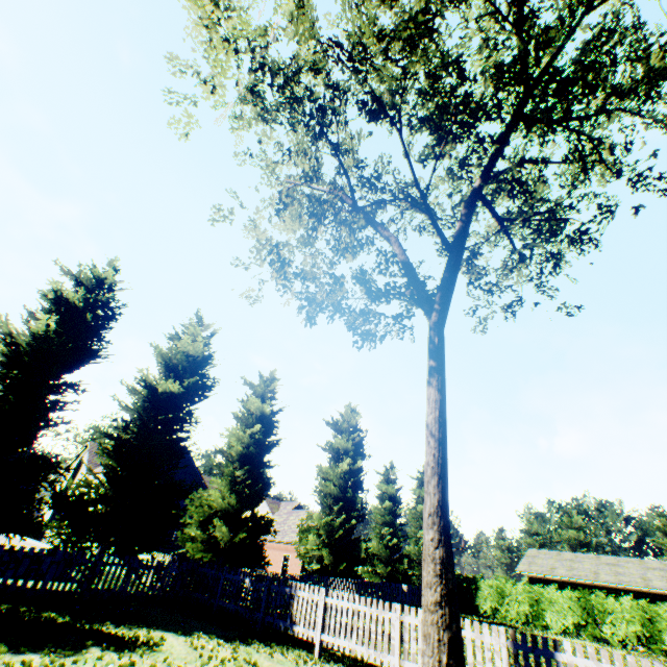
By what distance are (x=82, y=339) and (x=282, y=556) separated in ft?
127

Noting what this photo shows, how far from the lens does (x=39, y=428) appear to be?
11562 millimetres

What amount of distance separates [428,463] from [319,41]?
471 inches

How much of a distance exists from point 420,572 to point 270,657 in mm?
29239

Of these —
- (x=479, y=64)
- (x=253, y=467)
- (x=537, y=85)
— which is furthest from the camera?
(x=253, y=467)

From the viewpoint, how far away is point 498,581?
27281 mm

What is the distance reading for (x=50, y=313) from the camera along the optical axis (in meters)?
13.5

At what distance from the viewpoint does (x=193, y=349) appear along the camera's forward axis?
1684 centimetres

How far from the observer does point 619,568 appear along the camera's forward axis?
27.2 meters

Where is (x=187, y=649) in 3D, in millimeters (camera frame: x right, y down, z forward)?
(-3341, 7217, 7609)

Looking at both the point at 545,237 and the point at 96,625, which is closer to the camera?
the point at 96,625

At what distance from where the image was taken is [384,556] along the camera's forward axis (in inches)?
1105

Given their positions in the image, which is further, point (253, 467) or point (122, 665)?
point (253, 467)

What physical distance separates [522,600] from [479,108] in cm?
3323

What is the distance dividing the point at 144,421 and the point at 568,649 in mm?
15870

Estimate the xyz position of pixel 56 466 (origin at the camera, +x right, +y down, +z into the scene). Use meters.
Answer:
(-10.29, 4.94, 12.41)

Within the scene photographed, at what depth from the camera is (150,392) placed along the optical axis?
1536 centimetres

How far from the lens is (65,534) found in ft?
42.5

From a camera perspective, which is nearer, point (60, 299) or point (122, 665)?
point (122, 665)

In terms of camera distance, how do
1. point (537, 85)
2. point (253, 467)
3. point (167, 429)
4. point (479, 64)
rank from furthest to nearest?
point (253, 467) > point (167, 429) > point (479, 64) > point (537, 85)

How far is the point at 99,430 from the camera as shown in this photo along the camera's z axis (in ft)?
47.2

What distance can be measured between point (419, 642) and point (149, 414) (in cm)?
1279

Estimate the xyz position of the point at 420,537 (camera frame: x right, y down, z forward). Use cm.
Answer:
(895, 2096, 3431)
